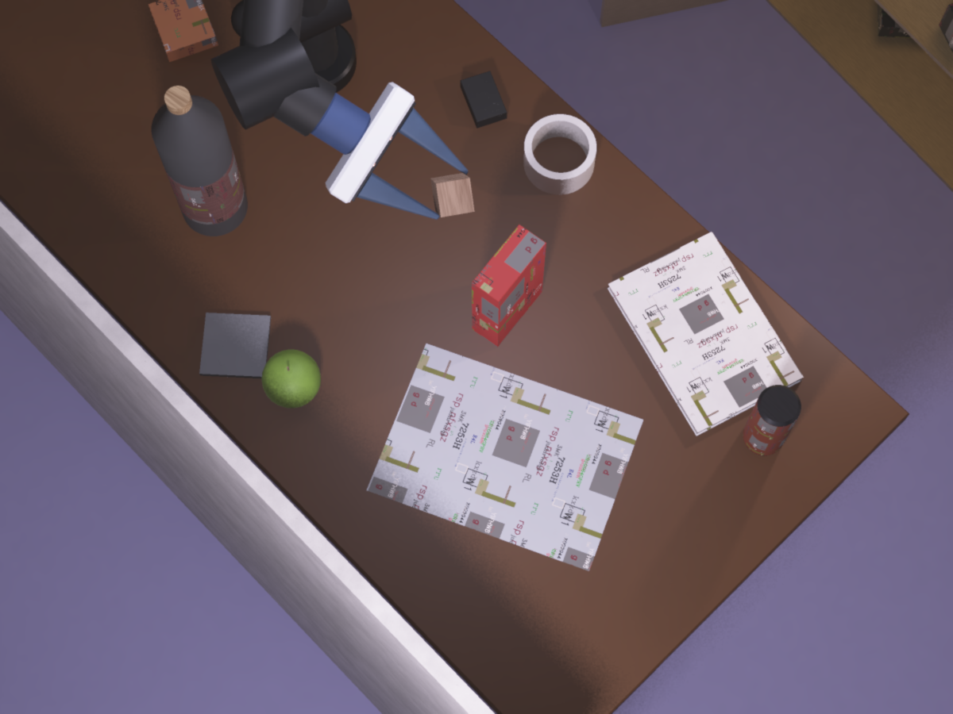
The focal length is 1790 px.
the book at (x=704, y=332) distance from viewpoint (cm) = 231
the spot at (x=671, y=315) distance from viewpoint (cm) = 232
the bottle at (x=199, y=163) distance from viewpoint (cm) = 217
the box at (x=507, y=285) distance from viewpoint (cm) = 217
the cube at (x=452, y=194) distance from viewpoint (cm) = 198
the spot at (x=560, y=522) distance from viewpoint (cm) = 224
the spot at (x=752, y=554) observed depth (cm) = 223
